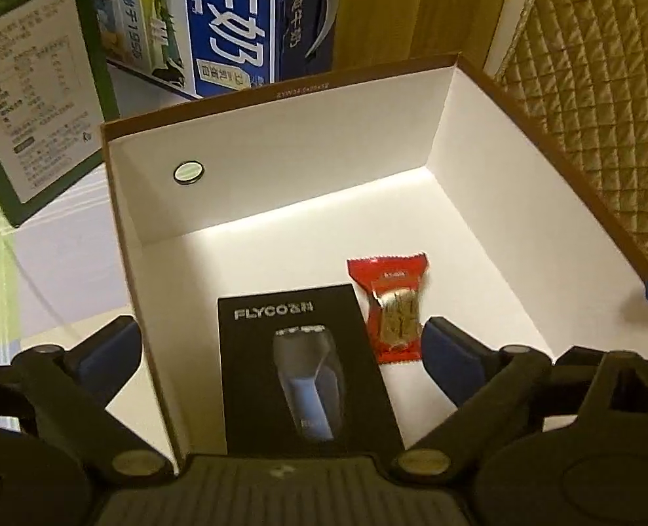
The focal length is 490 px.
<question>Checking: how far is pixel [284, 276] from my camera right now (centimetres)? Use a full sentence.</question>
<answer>Seen from the camera, pixel [284, 276] lies at a depth of 33.0 centimetres.</answer>
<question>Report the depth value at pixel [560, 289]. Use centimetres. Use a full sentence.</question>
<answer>Measured from the camera, pixel [560, 289] is 29.1 centimetres away.</answer>
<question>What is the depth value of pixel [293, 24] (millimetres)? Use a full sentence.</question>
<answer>Pixel [293, 24] is at a depth of 322 millimetres.</answer>
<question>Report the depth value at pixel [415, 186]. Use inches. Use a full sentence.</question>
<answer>In this image, the depth of pixel [415, 186] is roughly 15.2 inches.</answer>
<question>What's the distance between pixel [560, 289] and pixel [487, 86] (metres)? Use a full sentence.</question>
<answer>The segment joining pixel [560, 289] and pixel [487, 86] has a length of 0.141 metres.</answer>
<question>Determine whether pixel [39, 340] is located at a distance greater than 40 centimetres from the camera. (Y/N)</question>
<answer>N</answer>
